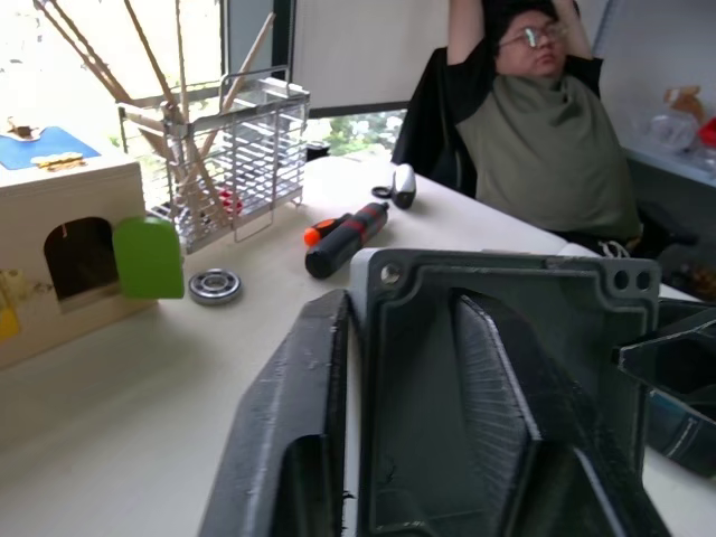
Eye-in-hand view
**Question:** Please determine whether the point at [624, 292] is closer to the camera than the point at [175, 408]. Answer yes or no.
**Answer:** Yes.

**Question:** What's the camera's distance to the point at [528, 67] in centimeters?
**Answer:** 104.2cm.

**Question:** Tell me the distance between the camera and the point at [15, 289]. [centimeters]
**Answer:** 28.7cm.

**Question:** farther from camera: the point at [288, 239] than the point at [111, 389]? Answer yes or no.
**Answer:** Yes.

